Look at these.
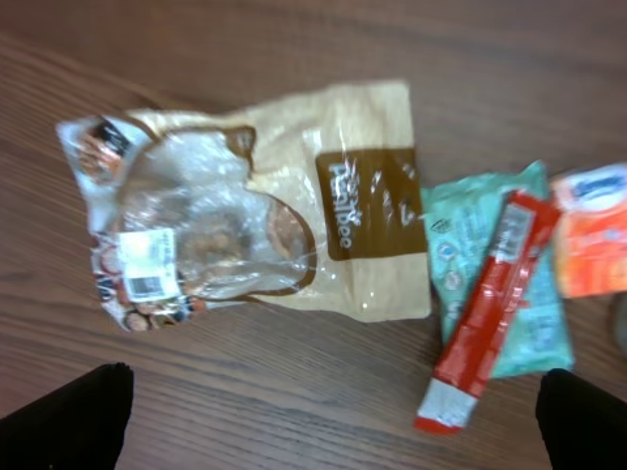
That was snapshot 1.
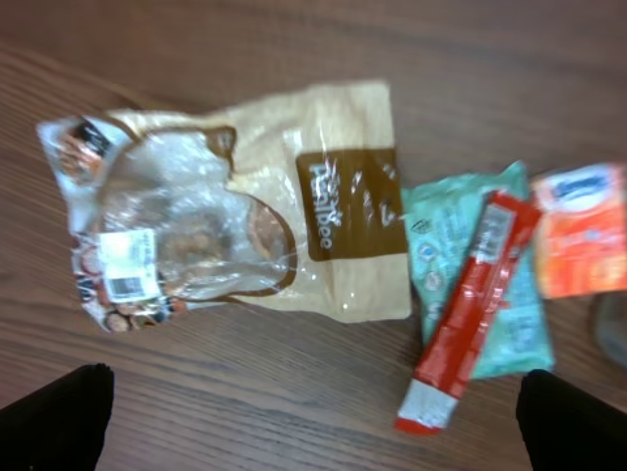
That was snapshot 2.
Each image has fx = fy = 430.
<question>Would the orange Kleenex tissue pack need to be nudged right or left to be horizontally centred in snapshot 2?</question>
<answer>left</answer>
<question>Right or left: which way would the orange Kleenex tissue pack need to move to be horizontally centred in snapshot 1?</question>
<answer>left</answer>
